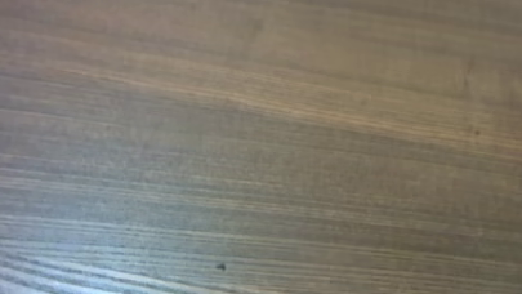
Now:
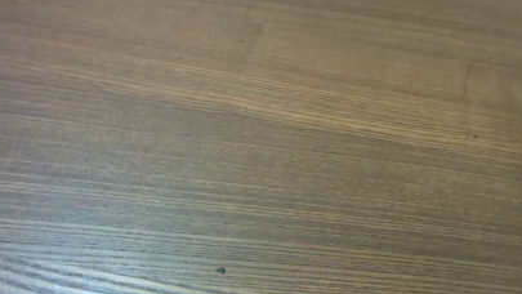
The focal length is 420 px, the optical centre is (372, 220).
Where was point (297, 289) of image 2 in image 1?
[297, 286]
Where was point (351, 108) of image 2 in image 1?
[352, 105]
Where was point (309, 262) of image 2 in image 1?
[310, 259]
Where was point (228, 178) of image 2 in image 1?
[229, 174]
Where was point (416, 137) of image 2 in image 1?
[418, 133]
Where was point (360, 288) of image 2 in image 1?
[361, 284]
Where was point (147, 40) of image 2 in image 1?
[147, 36]
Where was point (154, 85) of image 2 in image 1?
[153, 81]
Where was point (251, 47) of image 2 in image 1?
[252, 42]
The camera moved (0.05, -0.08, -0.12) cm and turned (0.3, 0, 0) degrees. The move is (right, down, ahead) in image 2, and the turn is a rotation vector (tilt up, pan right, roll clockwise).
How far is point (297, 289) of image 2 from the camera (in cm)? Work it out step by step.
In image 1: (297, 286)
Lens distortion: small
With the camera's turn undone = (297, 286) rotated by (-0.3, 0, 0) degrees = (297, 288)
Disparity in y = 288 - 289 = -1 px, too small to triangulate
Estimated depth ≈ 20.8 cm
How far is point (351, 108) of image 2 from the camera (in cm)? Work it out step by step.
In image 1: (352, 105)
Lens distortion: small
With the camera's turn undone = (352, 105) rotated by (-0.3, 0, 0) degrees = (352, 107)
Disparity in x = 352 - 351 = 1 px, too small to triangulate
Estimated depth ≈ 28.5 cm
